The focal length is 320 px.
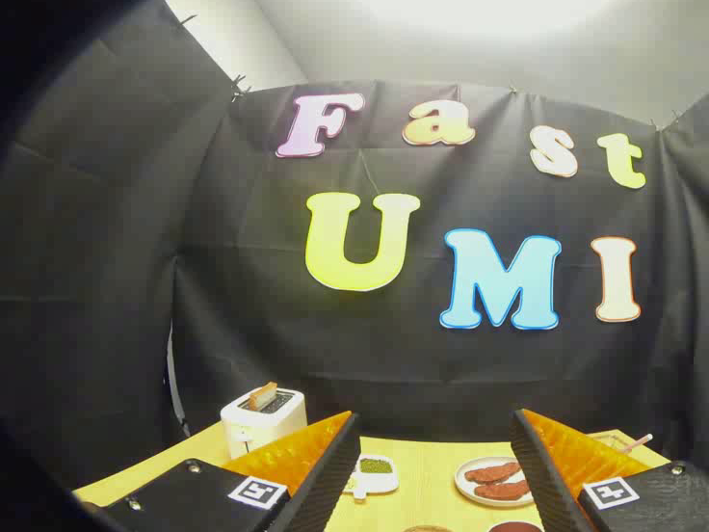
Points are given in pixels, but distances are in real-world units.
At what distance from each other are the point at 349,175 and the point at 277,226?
259 mm

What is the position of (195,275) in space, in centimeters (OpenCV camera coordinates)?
(-50.1, 2.0, 89.3)

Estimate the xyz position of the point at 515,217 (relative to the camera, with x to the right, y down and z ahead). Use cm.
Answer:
(43.5, -16.4, 78.1)

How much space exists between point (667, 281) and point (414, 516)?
1.057 m

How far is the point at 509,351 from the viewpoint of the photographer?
2.299ft

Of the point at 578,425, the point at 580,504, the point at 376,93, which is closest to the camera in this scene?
the point at 580,504

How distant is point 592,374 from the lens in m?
0.638

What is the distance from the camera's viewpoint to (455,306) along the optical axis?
2.458 feet

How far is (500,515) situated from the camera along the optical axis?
0.980 feet

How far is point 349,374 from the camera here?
2.484 ft

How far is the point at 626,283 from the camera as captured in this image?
2.217 ft

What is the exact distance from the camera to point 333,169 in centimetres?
91.1

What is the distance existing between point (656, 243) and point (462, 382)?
0.837 metres

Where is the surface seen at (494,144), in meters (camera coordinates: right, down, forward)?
(0.407, -0.451, 0.851)

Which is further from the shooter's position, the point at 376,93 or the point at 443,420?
the point at 376,93

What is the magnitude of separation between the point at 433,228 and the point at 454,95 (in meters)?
0.608

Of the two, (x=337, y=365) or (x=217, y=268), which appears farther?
(x=217, y=268)

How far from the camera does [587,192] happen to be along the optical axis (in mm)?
766

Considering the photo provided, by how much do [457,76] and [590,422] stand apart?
1882mm

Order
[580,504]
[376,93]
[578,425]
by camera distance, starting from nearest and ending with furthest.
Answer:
[580,504]
[578,425]
[376,93]

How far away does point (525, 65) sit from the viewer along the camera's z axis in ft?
3.859

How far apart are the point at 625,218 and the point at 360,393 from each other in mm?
1012
